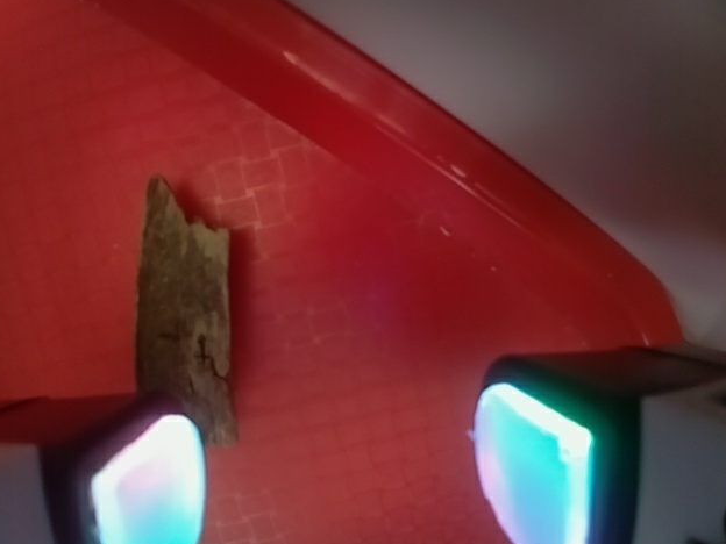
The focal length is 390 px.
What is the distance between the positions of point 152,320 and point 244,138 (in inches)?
2.42

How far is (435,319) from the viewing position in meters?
0.12

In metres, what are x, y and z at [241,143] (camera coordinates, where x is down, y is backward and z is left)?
(-0.039, -0.114, 0.037)

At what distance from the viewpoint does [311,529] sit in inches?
4.93

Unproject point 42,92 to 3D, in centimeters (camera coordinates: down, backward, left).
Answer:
(-5.7, -10.7, 10.0)

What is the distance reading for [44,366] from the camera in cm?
11.4

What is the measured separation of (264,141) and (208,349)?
0.214 feet

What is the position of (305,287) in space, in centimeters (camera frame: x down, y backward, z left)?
(0.5, -11.9, 1.8)

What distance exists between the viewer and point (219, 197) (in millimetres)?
115

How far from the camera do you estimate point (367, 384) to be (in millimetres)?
123

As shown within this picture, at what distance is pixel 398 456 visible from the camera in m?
0.13

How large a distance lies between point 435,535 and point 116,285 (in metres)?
0.14

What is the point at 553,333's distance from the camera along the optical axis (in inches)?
4.90

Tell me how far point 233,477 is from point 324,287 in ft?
0.23

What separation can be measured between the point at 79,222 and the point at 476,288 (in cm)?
12.6

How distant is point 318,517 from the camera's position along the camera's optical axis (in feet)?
0.41

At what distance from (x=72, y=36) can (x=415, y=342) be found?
0.14 metres

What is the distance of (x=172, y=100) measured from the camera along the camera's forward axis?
0.11 meters
